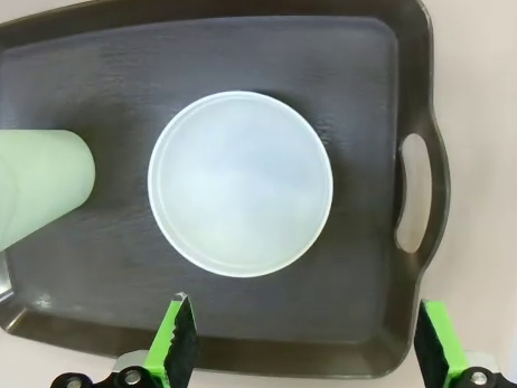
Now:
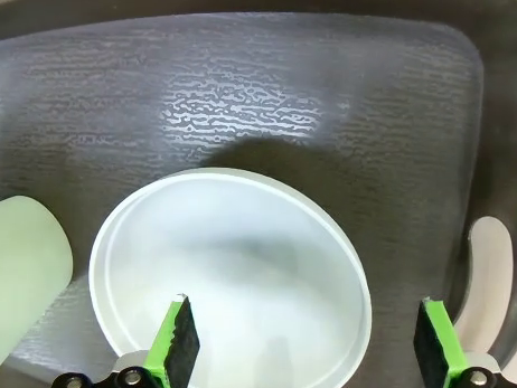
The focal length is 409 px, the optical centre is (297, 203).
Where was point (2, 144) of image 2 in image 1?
[73, 108]
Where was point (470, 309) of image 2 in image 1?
[410, 206]
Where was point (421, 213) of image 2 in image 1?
[366, 137]
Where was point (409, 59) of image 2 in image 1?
[349, 40]
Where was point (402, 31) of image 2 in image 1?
[344, 24]
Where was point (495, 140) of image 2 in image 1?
[408, 84]
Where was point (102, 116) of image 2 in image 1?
[155, 83]
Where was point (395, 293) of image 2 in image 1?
[355, 197]
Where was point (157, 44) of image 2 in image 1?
[194, 36]
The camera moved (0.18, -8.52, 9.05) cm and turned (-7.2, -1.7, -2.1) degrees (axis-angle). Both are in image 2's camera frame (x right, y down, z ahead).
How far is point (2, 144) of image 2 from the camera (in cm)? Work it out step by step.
In image 1: (73, 108)
Lens distortion: too large to triangulate
Depth by eye ≈ 19.0 cm
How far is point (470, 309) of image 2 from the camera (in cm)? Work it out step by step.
In image 1: (410, 206)
Lens distortion: too large to triangulate
Depth by eye ≈ 19.3 cm
